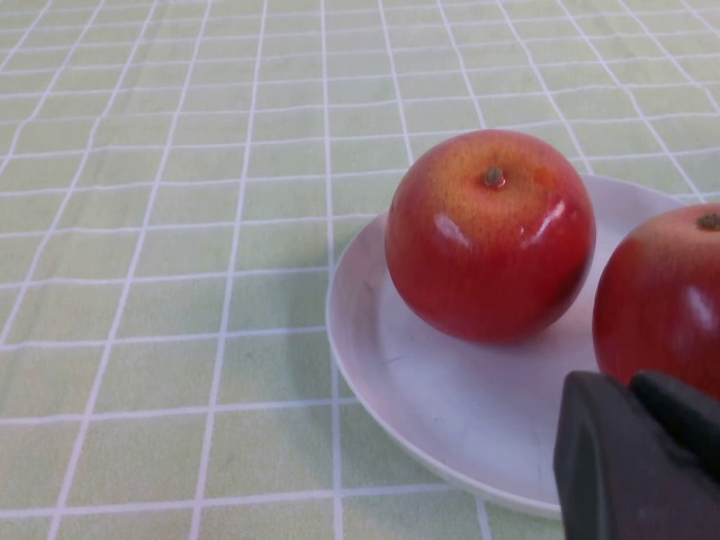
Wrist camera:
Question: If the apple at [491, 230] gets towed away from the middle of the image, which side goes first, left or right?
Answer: Right

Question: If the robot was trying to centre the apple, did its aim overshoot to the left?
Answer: Yes

